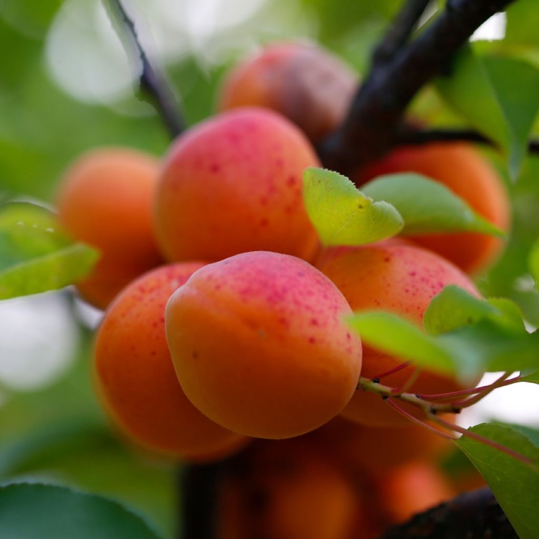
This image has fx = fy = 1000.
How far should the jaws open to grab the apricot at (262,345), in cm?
4.7 centimetres.

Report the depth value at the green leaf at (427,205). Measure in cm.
27.3 centimetres.

